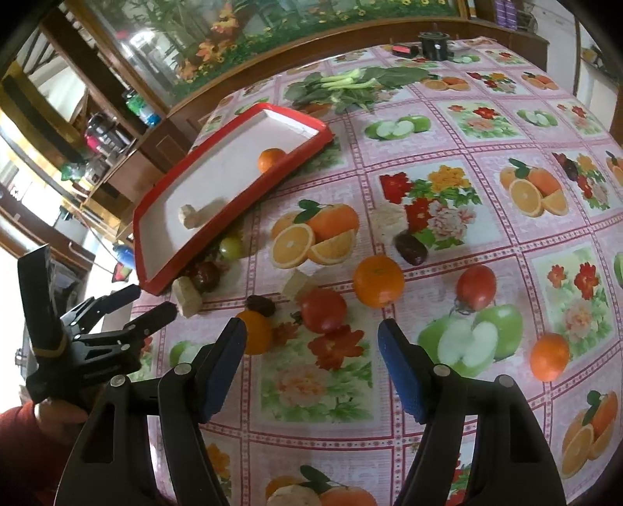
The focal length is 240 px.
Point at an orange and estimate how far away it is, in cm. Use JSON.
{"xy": [377, 278], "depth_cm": 15.1}
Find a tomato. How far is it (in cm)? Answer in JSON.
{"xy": [323, 306], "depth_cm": 16.0}
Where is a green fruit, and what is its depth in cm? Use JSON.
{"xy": [507, 318], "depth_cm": 12.6}
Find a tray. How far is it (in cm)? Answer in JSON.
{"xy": [219, 178], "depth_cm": 31.4}
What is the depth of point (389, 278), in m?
0.149
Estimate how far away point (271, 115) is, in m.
0.354
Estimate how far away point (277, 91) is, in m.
0.418
